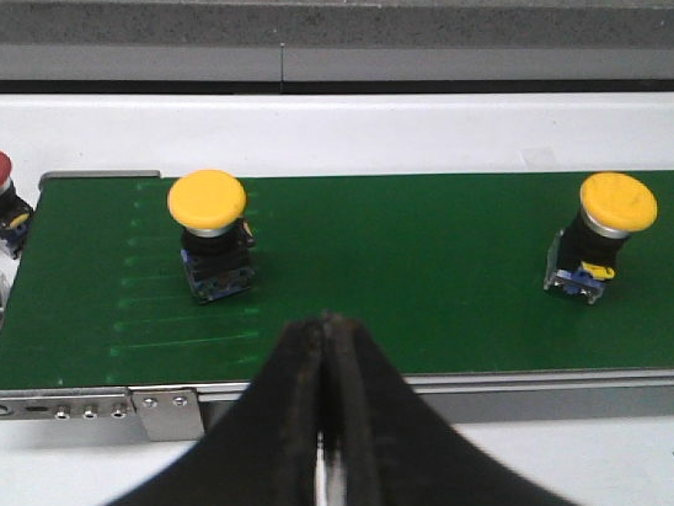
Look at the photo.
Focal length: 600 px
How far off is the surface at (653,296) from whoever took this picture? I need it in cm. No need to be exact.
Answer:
37 centimetres.
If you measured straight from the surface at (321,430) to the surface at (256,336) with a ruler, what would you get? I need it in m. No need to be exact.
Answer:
0.24 metres.
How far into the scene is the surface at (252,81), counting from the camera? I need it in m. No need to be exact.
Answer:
0.56 metres.
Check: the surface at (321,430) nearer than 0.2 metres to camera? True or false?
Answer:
True.
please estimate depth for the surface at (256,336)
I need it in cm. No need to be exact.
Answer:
34 centimetres.
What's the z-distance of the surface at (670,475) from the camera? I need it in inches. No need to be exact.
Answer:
15 inches.
